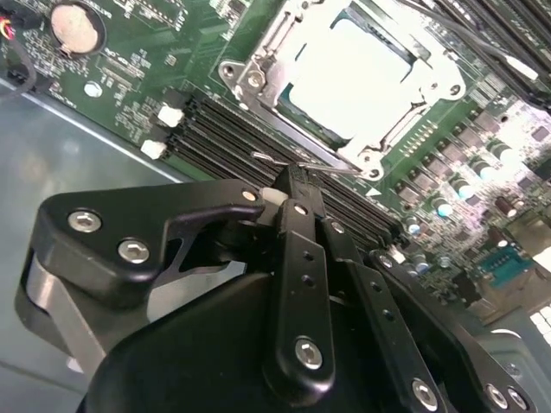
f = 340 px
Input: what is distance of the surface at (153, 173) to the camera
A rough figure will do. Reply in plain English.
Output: The surface at (153, 173) sits about 0.18 metres away.
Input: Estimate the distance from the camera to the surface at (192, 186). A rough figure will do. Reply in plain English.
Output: 0.10 metres.
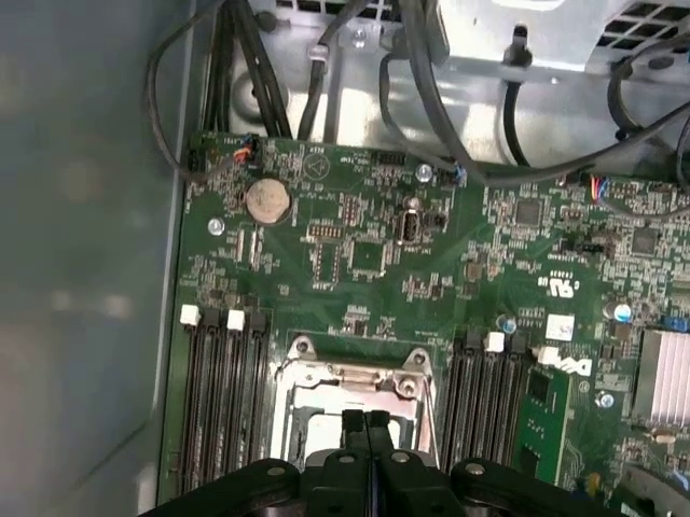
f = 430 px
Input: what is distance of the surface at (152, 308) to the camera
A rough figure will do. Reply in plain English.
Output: The surface at (152, 308) sits about 0.19 metres away.
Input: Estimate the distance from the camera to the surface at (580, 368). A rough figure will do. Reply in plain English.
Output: 0.21 metres.
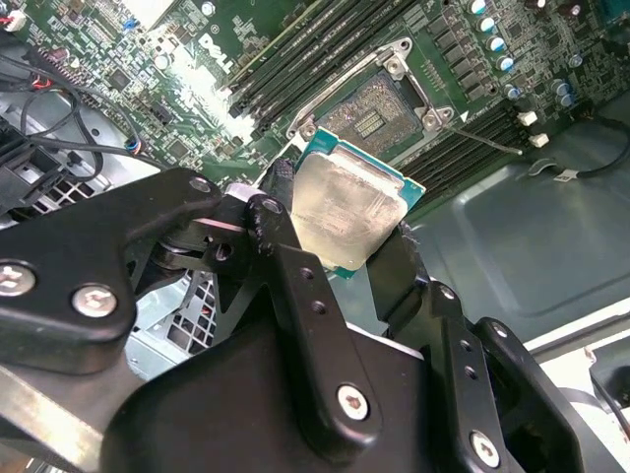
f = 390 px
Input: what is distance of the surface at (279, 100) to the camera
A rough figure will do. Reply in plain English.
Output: The surface at (279, 100) sits about 0.27 metres away.
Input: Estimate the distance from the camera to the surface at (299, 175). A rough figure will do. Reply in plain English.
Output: 0.14 metres.
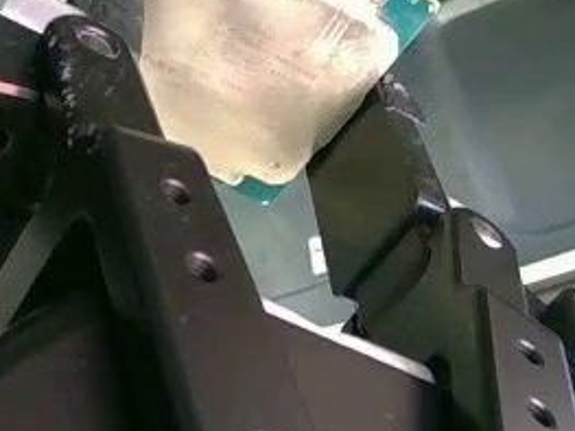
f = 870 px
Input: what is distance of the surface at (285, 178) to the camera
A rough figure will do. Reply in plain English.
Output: The surface at (285, 178) sits about 0.16 metres away.
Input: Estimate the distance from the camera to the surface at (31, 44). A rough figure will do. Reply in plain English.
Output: 0.11 metres.
